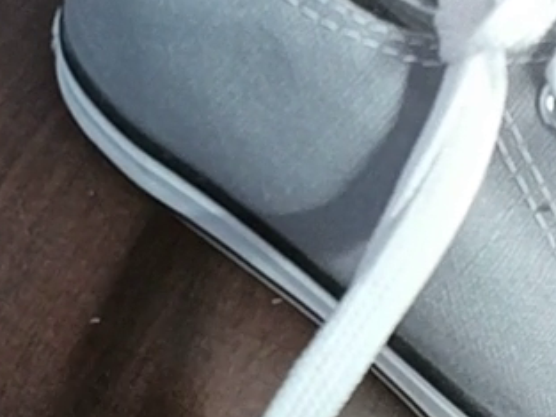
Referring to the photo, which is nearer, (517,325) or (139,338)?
(517,325)

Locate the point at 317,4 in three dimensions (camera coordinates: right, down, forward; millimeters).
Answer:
(6, -32, 89)

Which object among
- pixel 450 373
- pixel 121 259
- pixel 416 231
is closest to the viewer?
pixel 416 231

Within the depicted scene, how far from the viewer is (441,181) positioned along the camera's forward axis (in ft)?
0.272

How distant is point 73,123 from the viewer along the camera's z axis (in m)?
0.134

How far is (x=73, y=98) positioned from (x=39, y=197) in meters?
0.025

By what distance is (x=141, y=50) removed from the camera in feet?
0.318

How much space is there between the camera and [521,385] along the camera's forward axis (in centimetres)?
10.1

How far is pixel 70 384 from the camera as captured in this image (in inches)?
4.58

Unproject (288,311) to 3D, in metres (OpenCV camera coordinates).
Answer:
(0.002, 0.023, 0.132)

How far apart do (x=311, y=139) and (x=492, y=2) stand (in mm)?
35

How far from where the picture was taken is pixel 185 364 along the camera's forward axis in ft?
0.405

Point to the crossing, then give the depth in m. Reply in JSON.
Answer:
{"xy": [469, 22], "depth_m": 0.082}

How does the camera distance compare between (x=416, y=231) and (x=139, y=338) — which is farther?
(x=139, y=338)

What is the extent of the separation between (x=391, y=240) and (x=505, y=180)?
1.07 inches

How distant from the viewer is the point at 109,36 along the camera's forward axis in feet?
0.327

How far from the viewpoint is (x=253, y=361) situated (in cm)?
12.7

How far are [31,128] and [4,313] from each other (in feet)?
0.143
